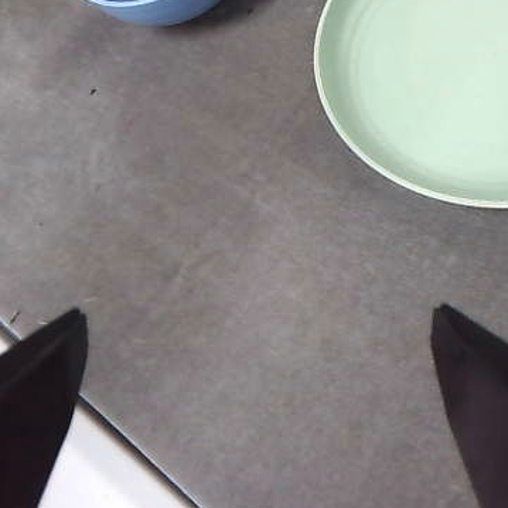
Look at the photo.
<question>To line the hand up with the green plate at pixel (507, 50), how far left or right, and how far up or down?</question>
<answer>13.9 centimetres to the right and 0.7 centimetres up.</answer>
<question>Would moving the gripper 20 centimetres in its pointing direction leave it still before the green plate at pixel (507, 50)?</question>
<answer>yes</answer>
